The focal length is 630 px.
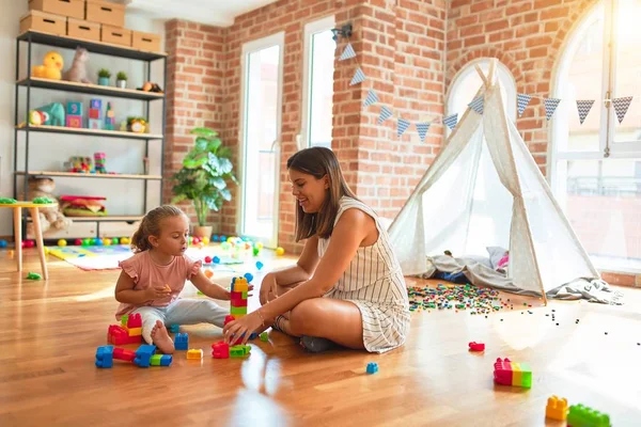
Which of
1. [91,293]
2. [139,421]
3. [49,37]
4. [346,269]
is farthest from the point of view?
[49,37]

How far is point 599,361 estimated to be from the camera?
233 cm

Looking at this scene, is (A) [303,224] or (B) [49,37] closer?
(A) [303,224]

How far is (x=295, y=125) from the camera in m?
5.93

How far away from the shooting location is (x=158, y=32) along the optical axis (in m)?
6.70

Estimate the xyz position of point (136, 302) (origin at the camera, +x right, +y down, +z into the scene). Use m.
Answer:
(-0.72, 0.35, 2.46)

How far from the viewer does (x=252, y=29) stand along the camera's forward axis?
6.52 meters

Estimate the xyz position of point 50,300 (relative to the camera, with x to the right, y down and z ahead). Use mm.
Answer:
(-1378, 445, 3199)

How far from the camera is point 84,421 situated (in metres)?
1.58

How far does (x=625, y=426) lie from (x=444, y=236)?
114 inches

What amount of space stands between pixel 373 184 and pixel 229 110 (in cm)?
244

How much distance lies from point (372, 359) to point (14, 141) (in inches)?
192

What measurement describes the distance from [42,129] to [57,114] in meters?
0.19

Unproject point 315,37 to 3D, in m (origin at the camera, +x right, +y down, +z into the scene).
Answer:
(-0.04, -1.62, 5.79)

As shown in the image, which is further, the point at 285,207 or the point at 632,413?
the point at 285,207

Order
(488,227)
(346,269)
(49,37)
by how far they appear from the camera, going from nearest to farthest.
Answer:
(346,269)
(488,227)
(49,37)

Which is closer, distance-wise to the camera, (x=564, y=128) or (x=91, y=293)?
(x=91, y=293)

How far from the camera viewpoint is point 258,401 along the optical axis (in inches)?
69.3

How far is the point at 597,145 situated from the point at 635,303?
1312 mm

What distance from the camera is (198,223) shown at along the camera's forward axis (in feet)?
22.3

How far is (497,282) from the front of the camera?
4016mm

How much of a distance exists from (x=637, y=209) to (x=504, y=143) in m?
1.21

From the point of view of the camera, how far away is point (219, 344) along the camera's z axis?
2.23m
